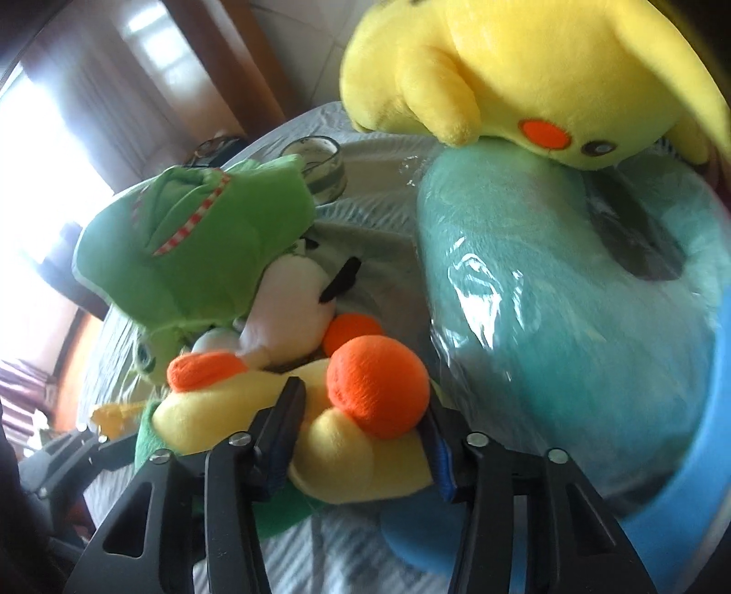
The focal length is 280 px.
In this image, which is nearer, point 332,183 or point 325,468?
point 325,468

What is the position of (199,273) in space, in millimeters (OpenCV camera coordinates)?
(-113, -27, 175)

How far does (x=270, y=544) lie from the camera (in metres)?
0.145

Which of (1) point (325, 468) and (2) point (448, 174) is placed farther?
(2) point (448, 174)

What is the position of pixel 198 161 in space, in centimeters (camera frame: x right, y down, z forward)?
(-43.3, -40.3, 58.6)

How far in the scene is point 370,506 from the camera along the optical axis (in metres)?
0.146

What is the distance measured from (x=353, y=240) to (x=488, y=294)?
16.8 centimetres

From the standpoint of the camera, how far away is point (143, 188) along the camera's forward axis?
0.173 meters

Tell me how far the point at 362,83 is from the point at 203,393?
19.4 centimetres

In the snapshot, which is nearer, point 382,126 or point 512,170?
point 512,170

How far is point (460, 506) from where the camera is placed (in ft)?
0.372

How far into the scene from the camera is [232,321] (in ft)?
0.654

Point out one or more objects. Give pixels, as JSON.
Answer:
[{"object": "glass", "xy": [319, 168]}]

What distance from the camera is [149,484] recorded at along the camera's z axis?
0.165 feet

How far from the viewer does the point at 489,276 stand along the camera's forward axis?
95 mm

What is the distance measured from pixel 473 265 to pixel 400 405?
5.9 centimetres

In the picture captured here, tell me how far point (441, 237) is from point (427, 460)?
9.4 centimetres

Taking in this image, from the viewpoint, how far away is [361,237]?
24.2 cm
